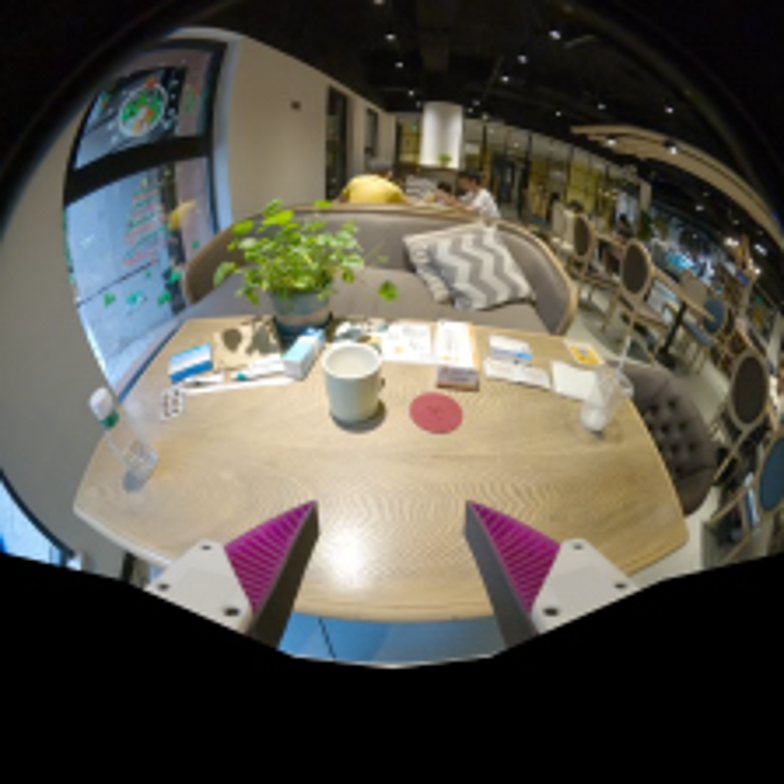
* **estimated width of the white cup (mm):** 86
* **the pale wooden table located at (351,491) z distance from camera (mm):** 391
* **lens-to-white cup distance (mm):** 416
